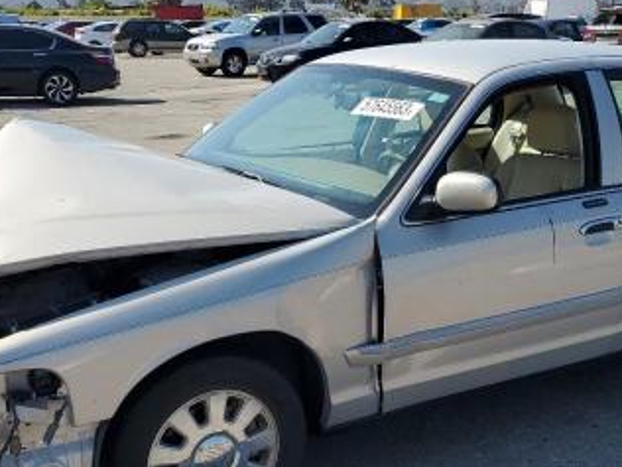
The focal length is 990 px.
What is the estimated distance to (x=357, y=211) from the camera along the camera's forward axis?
377cm

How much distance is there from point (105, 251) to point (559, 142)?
2.21 metres

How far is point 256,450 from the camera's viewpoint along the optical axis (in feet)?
11.5

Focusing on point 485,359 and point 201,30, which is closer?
point 485,359

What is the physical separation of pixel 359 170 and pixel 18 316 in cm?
150

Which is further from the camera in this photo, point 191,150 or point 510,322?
point 191,150

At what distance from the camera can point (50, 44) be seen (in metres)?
19.7

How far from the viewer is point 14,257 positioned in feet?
10.2

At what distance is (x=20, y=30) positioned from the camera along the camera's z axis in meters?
19.5

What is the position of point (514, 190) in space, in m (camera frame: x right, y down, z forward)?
(0.86, -0.18, 4.17)

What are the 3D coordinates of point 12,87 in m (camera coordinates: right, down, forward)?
(-5.69, -2.76, 19.47)

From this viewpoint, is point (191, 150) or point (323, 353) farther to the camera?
point (191, 150)

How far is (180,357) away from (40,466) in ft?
1.88

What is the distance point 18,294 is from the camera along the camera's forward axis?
132 inches

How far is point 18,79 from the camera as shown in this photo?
19.5 metres

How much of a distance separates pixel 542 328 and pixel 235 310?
1.50 meters

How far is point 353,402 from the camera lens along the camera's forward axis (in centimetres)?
373

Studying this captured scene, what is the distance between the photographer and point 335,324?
3.59m

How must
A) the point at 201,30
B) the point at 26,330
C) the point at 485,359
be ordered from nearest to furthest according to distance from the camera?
the point at 26,330 → the point at 485,359 → the point at 201,30

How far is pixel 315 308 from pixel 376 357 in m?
0.35

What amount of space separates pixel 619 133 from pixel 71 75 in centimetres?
1686

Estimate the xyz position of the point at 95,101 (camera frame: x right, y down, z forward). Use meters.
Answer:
(-4.37, -2.65, 20.60)

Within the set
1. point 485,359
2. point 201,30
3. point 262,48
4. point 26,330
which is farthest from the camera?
point 201,30
